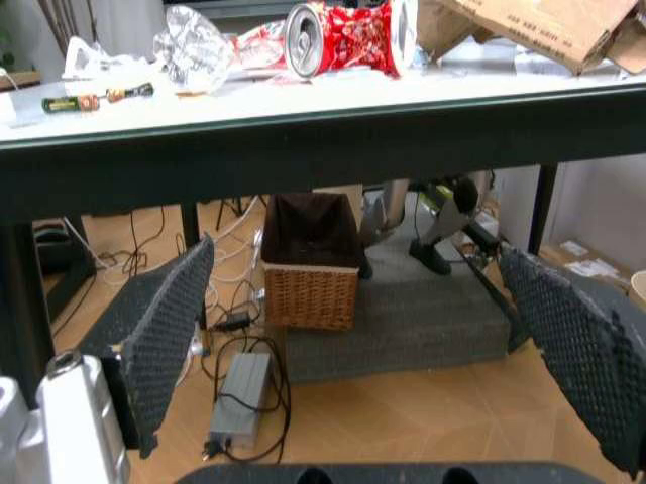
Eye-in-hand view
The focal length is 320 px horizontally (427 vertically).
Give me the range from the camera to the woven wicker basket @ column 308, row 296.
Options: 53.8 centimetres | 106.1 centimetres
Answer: 106.1 centimetres
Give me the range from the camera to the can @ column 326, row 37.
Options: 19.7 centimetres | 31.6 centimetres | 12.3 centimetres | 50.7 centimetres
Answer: 31.6 centimetres
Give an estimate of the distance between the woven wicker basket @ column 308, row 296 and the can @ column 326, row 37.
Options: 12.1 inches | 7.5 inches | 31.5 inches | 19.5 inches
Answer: 31.5 inches
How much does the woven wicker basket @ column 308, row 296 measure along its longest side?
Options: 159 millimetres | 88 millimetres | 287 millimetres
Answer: 287 millimetres
